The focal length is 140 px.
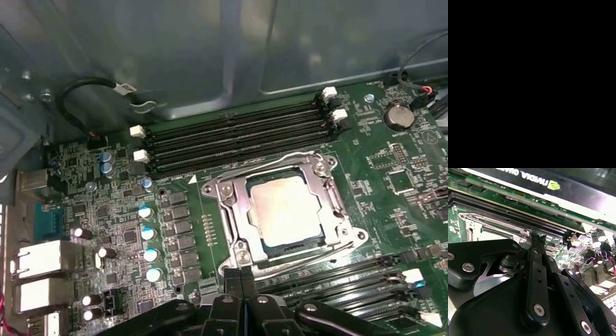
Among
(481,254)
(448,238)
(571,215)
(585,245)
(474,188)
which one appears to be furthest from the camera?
(448,238)

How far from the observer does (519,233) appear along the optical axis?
17.1cm

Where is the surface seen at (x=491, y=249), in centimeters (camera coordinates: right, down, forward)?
(-2.8, -0.2, 9.4)

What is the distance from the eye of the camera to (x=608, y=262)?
183mm

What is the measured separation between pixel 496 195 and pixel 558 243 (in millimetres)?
96

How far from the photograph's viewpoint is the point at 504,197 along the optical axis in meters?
0.118

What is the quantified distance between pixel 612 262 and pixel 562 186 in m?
0.131

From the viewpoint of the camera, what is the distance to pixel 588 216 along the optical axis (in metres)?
0.064

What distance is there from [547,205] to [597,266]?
0.483 feet

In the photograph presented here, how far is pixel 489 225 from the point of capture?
16.6 cm

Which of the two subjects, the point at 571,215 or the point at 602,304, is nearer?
the point at 571,215

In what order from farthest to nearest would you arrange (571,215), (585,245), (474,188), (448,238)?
(448,238) → (585,245) → (474,188) → (571,215)

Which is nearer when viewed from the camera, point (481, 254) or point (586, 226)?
point (481, 254)

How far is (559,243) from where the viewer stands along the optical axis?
0.179m

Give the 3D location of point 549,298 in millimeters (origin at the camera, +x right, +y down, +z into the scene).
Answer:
(10, 28, 84)

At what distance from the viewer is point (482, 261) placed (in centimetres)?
8.7

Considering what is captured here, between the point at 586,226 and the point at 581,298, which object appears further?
the point at 586,226

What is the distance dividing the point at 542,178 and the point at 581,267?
6.69 inches

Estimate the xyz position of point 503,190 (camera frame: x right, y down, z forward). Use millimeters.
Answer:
(-12, -27, 60)

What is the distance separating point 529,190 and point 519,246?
6.7 cm

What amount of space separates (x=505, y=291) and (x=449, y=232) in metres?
0.165

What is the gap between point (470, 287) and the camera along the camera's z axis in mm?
71

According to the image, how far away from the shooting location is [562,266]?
8.33 inches
